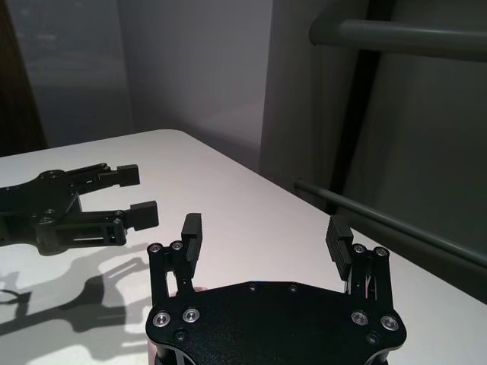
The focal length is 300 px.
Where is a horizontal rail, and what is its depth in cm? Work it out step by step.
Pixel: (445, 42)
Opposite edges: (397, 52), (400, 23)
Size in the image = √((400 - 397)² + (52 - 23)²) = 29 px
Real size ≈ 4.6 cm
Distance from the camera = focal length × real size / size in the image = 300 × 4.6 / 29 = 47.6 cm
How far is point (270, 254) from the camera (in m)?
0.357
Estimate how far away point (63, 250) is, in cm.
19.9
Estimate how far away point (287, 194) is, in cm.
48.3
